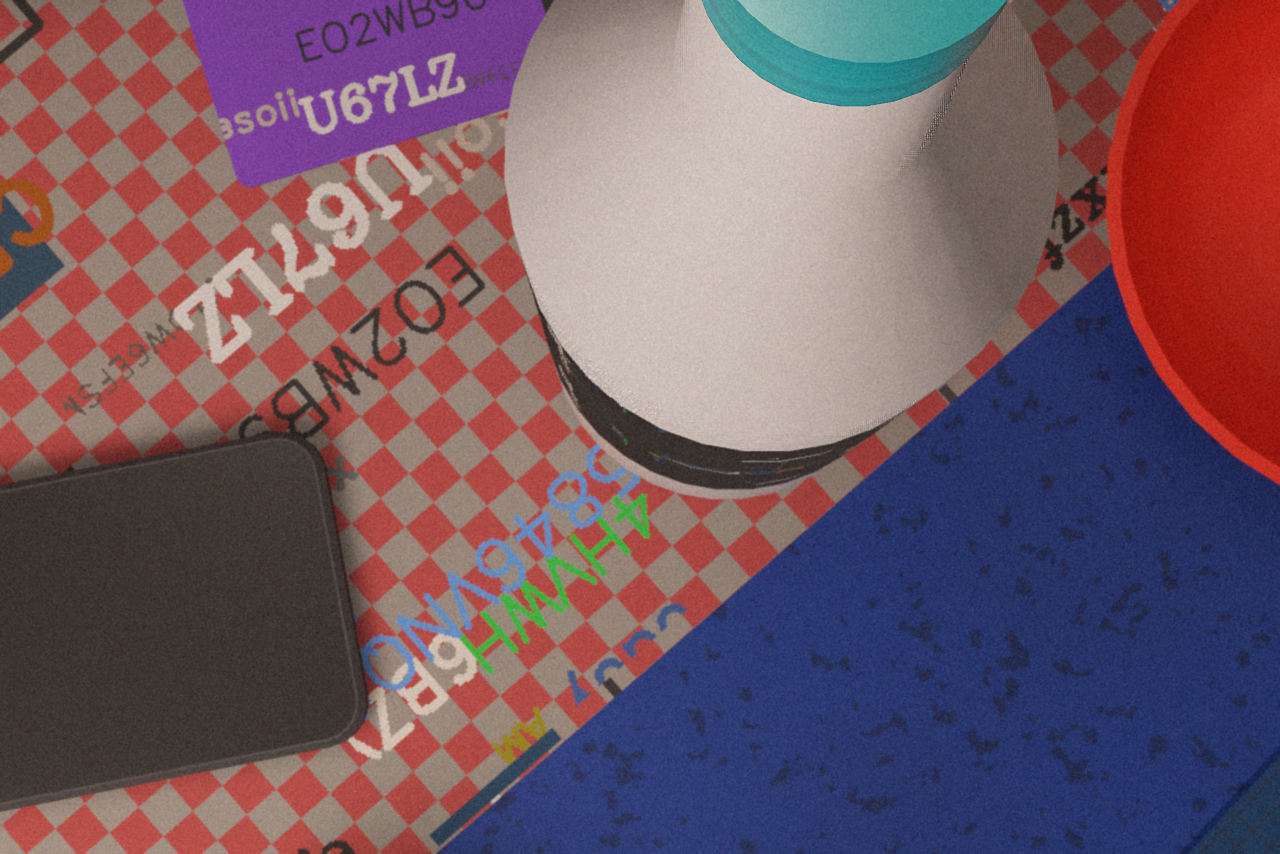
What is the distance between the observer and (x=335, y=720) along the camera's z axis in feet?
1.58

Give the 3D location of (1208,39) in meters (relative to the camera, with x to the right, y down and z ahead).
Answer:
(0.120, -0.082, 0.479)

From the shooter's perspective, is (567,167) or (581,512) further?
(581,512)

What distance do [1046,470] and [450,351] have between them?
132 mm

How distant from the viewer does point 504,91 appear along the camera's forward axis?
499 mm

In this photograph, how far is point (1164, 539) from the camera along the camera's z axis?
0.49 metres

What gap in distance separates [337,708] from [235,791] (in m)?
0.03

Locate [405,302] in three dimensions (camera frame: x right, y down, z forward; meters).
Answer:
(-0.051, -0.027, 0.496)

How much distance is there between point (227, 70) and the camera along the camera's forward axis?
50.0 centimetres

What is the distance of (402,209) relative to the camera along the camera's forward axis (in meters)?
0.50

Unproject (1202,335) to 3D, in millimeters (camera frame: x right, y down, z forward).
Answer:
(120, -20, 485)

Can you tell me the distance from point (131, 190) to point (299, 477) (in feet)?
0.24

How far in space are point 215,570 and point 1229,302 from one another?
0.740 ft

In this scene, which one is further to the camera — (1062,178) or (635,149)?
(1062,178)

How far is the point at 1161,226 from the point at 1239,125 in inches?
1.25

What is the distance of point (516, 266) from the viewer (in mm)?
497

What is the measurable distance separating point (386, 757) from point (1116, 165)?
0.20m

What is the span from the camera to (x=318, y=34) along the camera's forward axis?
50.0cm

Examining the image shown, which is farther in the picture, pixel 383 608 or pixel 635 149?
pixel 383 608

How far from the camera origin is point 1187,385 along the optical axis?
0.47 metres

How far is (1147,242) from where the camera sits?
0.48 metres
